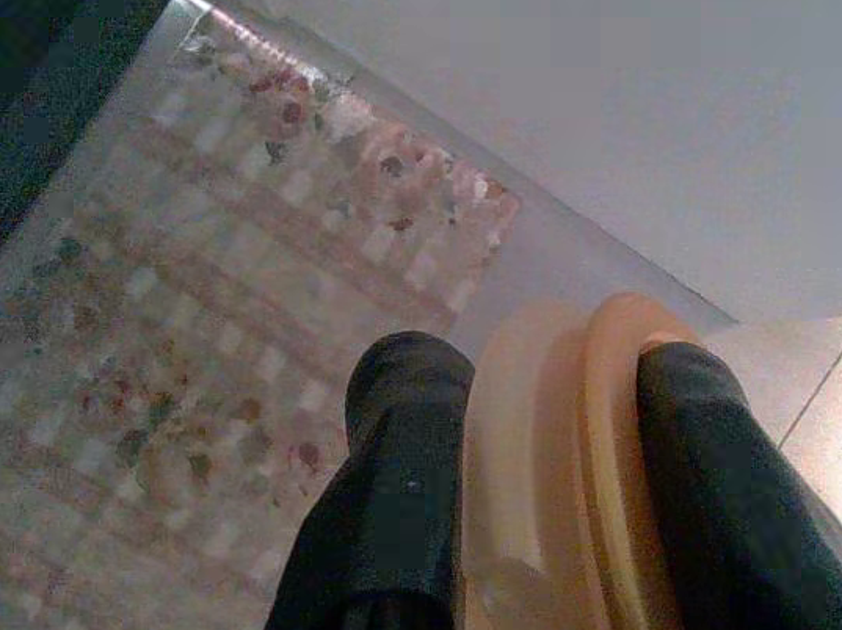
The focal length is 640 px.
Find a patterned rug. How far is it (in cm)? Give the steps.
Pixel: (265, 226)
Edge pixels: (42, 623), (360, 99)
Size in pixels = √((360 - 42)² + (623 - 99)²) = 613 px
Actual size ≈ 64.5 cm
Distance = focal length · actual size / size in pixels = 640 · 64.5 / 613 = 67.3 cm
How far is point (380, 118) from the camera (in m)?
0.666
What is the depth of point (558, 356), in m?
0.077
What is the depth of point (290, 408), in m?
0.670
